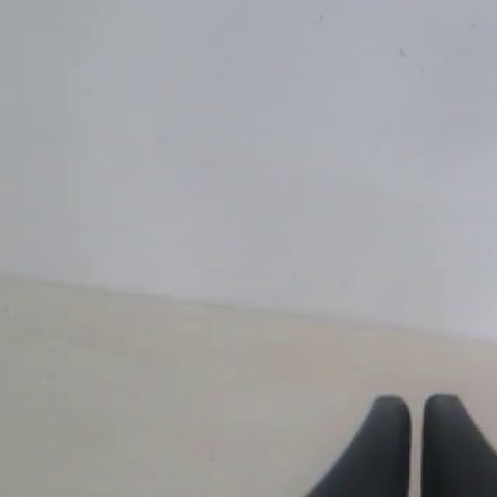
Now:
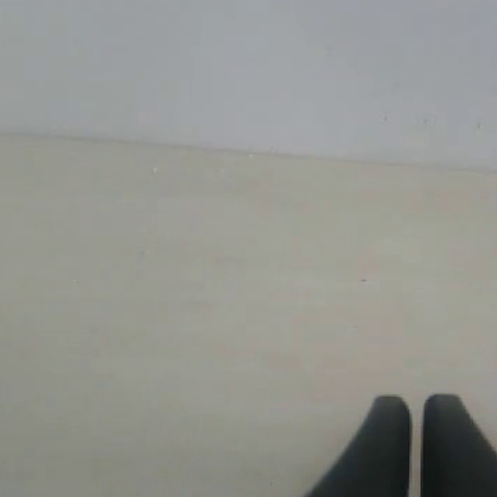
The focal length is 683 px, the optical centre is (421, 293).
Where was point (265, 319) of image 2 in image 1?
out of view
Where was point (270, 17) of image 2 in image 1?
[153, 180]
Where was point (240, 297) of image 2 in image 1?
[86, 476]
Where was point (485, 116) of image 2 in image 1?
[353, 279]
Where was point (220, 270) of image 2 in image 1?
[70, 442]
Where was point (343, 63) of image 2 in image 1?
[221, 224]
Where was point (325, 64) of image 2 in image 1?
[203, 224]
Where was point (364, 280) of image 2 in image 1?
[216, 455]
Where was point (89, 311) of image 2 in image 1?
out of view
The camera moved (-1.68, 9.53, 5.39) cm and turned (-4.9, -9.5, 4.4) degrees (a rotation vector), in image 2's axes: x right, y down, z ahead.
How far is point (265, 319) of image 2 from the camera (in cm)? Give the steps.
In image 1: out of view, so can't triangulate
Depth ~ 44.8 cm
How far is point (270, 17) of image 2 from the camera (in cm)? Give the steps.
In image 1: (153, 180)
Lens distortion: small
Without the rotation = (153, 180) rotated by (4.9, 9.5, -4.4) degrees = (264, 142)
Parallax in y = 142 - 17 = 125 px
Pixels from centre = 142 - 293 = -151 px
Depth = (focal length * move down - pixels from centre * move ahead) / parallax = (683 * 9.53 - (-151) * 5.39) / 125 = (6508.99 - (-813.89)) / 125 = 7322.88 / 125 = 58.6 cm
